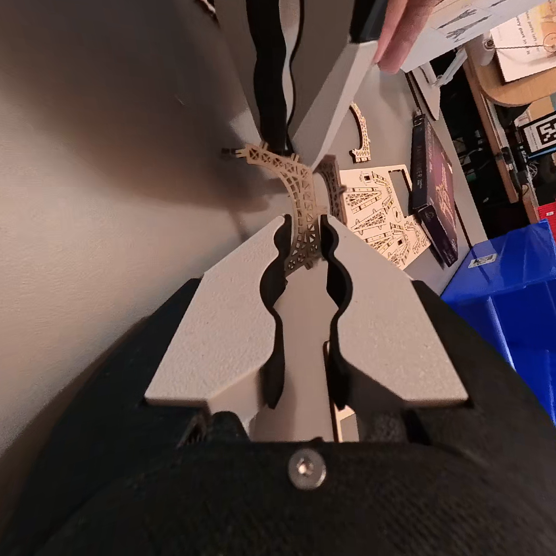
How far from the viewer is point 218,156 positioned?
0.144 meters

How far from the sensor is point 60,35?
105 mm

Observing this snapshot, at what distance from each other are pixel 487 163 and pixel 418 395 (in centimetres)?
173.4

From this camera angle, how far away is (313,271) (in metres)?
0.179

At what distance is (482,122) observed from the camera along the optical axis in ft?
4.247

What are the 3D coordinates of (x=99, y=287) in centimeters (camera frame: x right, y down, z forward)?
(-5.3, 0.2, 10.3)

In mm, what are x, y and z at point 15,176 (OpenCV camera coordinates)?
(-71, -29, 92)

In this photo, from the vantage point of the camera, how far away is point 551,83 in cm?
33.1

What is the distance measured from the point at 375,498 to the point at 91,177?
11.3 cm

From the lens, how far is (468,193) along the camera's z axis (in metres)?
0.569

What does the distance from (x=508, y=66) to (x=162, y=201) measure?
0.433 m

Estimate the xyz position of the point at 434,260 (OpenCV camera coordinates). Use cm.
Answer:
(17.3, -2.1, 33.4)

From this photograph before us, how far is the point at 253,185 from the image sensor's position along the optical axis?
0.157m

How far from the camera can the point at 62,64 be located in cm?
10.4

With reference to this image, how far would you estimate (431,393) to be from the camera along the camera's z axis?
0.064m

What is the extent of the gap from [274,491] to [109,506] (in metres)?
0.023

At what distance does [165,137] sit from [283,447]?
11.9cm

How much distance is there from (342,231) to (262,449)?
7.9 cm
